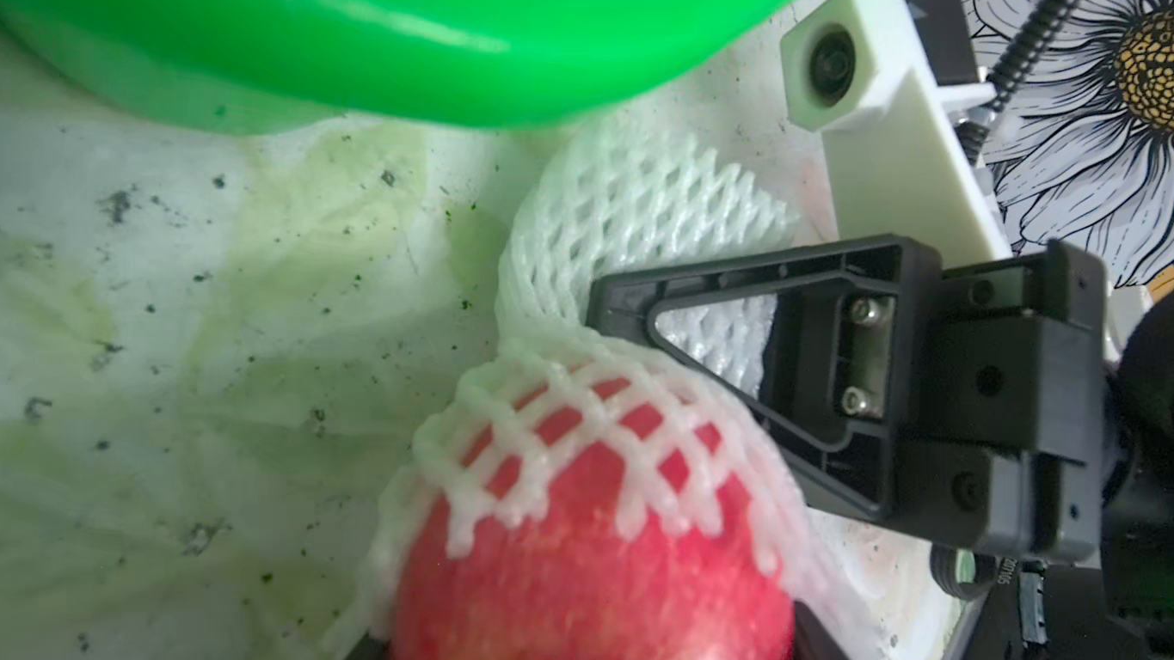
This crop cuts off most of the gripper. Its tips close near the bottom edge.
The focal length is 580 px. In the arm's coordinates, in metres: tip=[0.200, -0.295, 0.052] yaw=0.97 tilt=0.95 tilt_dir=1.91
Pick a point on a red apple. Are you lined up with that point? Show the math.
Red apple: at (591, 657)
Spot straight below the gripper: (599, 640)
Gap right in the image ≈ -0.018 m
Gap up in the image ≈ 0.006 m, after correcting for the viewing angle (in raw pixels, the point is below the landing spot)
Image right, in the arm's axes = (cos(yaw), sin(yaw)) = (cos(0.97), sin(0.97)) = (0.565, 0.825)
Image up, in the arm's axes = (-sin(yaw), cos(yaw)) = (-0.825, 0.565)
Move = gap right × image right + gap up × image up = -0.018 × (0.565, 0.825) + 0.006 × (-0.825, 0.565) = (-0.015, -0.011) m
Target = tip + move = (0.200, -0.295) + (-0.015, -0.011) = (0.185, -0.306) m
Distance to move = √((-0.015)² + (-0.011)²) = 0.019 m
Lined up (within 0.02 m)? 0.019 < 0.02, so yes
